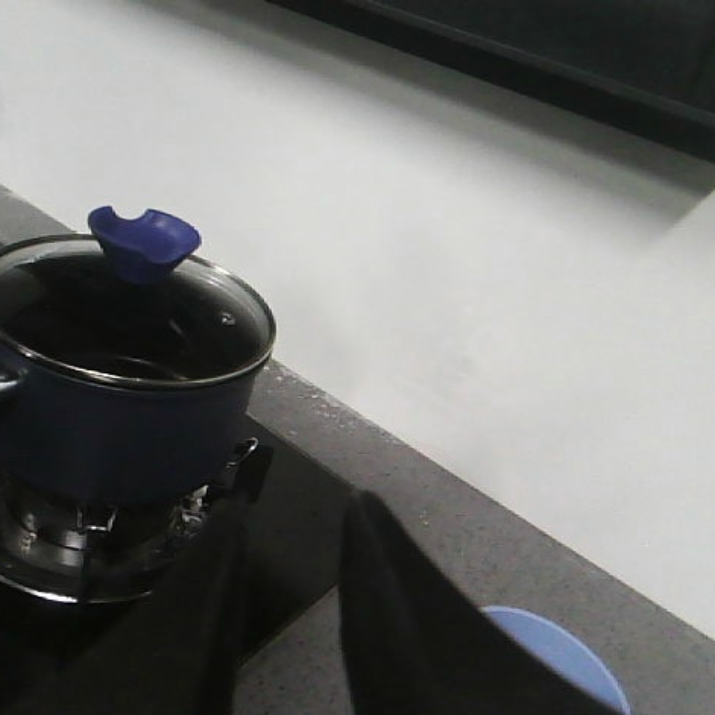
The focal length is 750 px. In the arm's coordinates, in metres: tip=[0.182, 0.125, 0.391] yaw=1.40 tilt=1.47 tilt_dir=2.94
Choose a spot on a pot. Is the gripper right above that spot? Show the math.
Pot: at (108, 418)
Going straight down, the gripper lands: below the image
Gap right in the image ≈ -0.057 m
Gap up in the image ≈ 0.218 m
Image right, in the arm's axes = (cos(yaw), sin(yaw)) = (cos(1.40), sin(1.40)) = (0.170, 0.985)
Image up, in the arm's axes = (-sin(yaw), cos(yaw)) = (-0.985, 0.170)
Move = gap right × image right + gap up × image up = -0.057 × (0.170, 0.985) + 0.218 × (-0.985, 0.170) = (-0.224, -0.019) m
Target = tip + move = (0.182, 0.125) + (-0.224, -0.019) = (-0.042, 0.106) m
Length of the move = √((-0.224)² + (-0.019)²) = 0.225 m
Lined up (within 0.02 m)? 0.225 ≥ 0.02, so no
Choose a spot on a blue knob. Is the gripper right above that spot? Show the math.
Blue knob: at (143, 245)
Going straight down, the gripper lands: below the image
Gap right in the image ≈ -0.067 m
Gap up in the image ≈ 0.287 m
Image right, in the arm's axes = (cos(yaw), sin(yaw)) = (cos(1.40), sin(1.40)) = (0.170, 0.985)
Image up, in the arm's axes = (-sin(yaw), cos(yaw)) = (-0.985, 0.170)
Move = gap right × image right + gap up × image up = -0.067 × (0.170, 0.985) + 0.287 × (-0.985, 0.170) = (-0.294, -0.017) m
Target = tip + move = (0.182, 0.125) + (-0.294, -0.017) = (-0.112, 0.108) m
Length of the move = √((-0.294)² + (-0.017)²) = 0.294 m
Lined up (within 0.02 m)? 0.294 ≥ 0.02, so no
